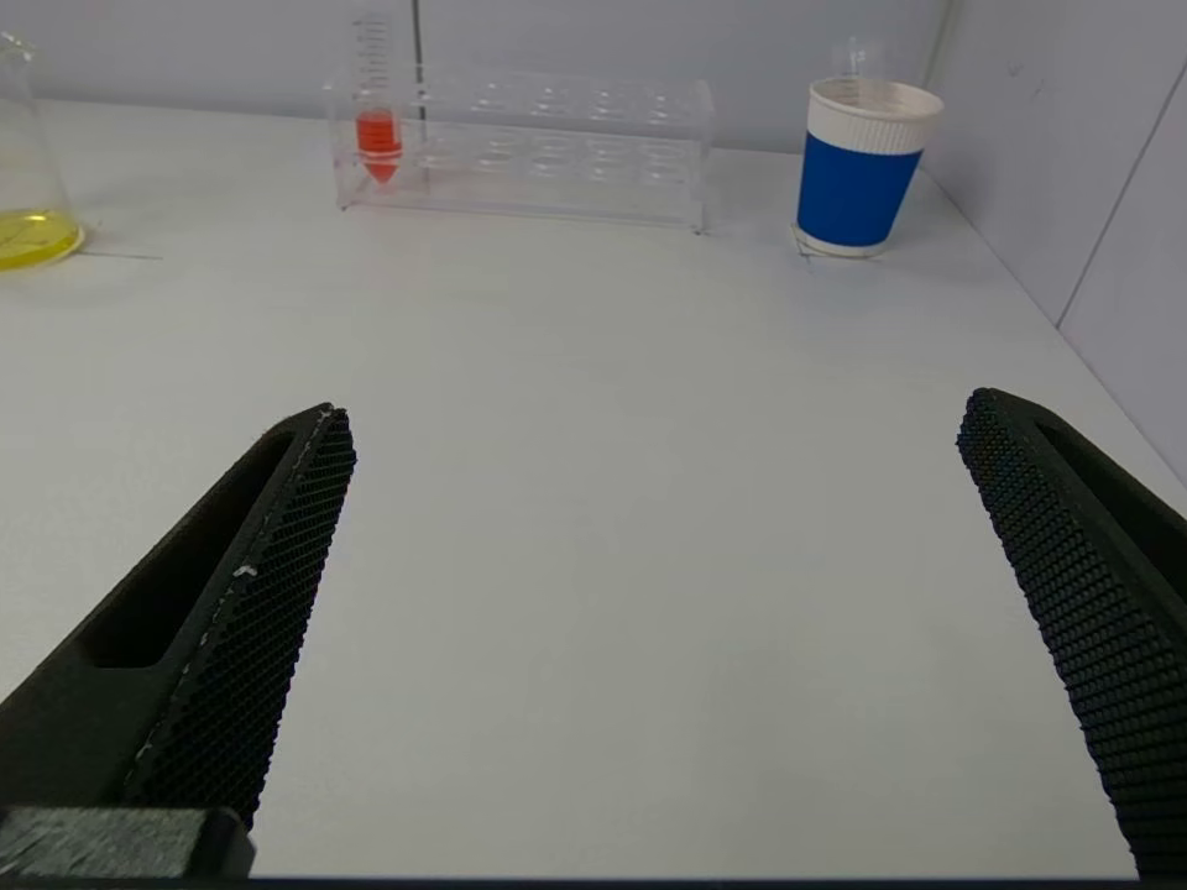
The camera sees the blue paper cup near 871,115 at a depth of 17.5 in.
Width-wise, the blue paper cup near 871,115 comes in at 2.5 in.
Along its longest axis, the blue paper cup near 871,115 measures 4.3 in.
